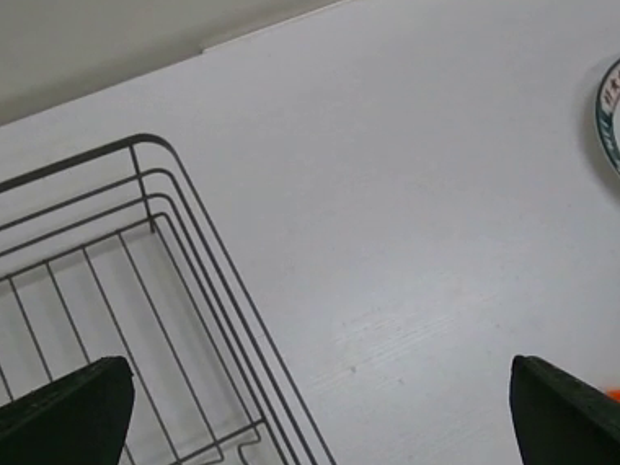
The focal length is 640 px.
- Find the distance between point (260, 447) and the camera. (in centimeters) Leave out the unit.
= 48.9
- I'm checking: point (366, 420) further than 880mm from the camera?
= No.
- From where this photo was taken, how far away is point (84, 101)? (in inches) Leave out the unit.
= 23.7
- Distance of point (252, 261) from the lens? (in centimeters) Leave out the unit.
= 55.1
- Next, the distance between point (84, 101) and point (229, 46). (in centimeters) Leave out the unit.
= 14.5
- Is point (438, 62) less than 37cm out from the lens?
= No.
